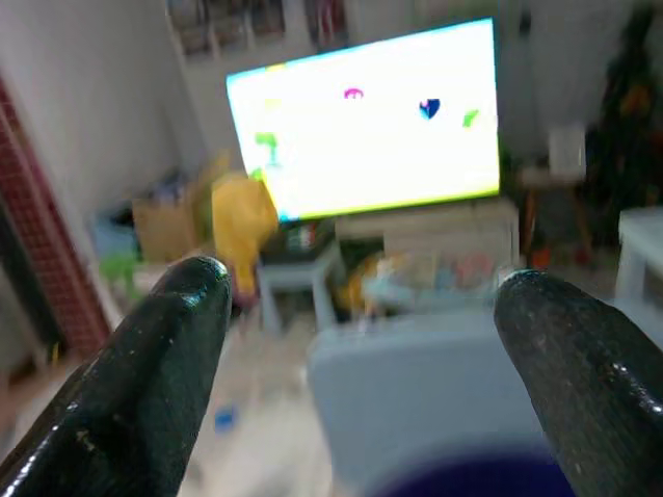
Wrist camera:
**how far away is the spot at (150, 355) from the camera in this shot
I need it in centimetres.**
6.5 centimeters

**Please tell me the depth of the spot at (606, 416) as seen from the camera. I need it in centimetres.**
6.5 centimeters

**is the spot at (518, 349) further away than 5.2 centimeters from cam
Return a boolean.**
true

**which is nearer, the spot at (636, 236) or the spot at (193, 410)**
the spot at (193, 410)

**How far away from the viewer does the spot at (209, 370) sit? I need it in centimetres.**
8.6 centimeters

